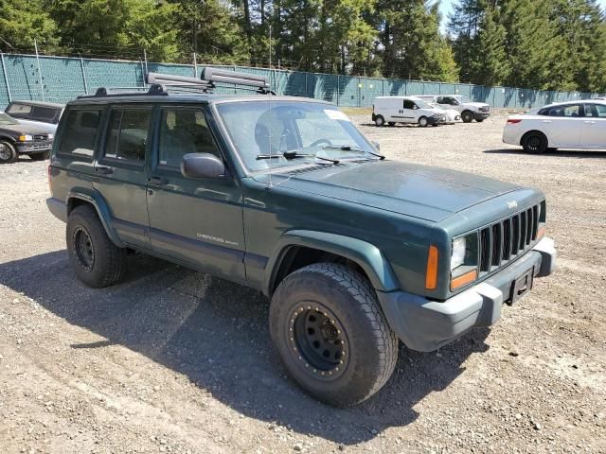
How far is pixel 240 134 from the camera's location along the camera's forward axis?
3.61m

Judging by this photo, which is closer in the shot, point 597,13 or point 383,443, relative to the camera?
point 383,443

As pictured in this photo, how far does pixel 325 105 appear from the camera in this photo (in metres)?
4.48

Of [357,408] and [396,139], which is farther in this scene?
[396,139]

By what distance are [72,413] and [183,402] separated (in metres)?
0.68

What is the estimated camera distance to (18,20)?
2733cm

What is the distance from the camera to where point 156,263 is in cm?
561

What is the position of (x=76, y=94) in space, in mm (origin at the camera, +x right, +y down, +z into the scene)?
(-10555, -6192, 22719)

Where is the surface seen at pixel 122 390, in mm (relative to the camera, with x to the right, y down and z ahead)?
(-1221, 1106, 3305)

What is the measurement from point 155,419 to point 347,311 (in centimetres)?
137

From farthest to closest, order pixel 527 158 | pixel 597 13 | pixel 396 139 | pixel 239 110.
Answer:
pixel 597 13 → pixel 396 139 → pixel 527 158 → pixel 239 110

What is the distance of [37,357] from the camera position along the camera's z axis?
372cm

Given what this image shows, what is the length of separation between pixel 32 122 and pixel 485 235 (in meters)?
15.3

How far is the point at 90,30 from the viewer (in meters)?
31.3

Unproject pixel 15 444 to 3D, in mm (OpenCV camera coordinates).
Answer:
(-1651, 1249, 2805)

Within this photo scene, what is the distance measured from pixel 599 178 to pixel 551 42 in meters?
64.0

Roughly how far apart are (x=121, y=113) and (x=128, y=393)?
2.51m

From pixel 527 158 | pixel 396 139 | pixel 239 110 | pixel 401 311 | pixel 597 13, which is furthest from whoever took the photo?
pixel 597 13

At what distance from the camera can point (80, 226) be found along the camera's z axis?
4.87 meters

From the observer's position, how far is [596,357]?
3.62 metres

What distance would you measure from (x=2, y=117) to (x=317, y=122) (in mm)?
13269

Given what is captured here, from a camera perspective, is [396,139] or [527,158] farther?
[396,139]

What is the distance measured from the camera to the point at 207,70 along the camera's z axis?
456 centimetres
